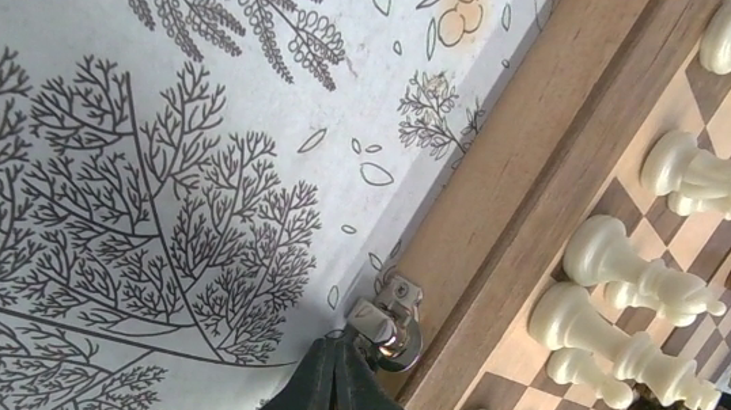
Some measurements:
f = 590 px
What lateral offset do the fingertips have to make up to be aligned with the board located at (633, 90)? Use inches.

right: 2.7 inches

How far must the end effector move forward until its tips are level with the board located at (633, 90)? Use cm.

3.7 centimetres

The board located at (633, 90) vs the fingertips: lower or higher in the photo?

higher

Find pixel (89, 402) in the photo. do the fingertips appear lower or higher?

higher

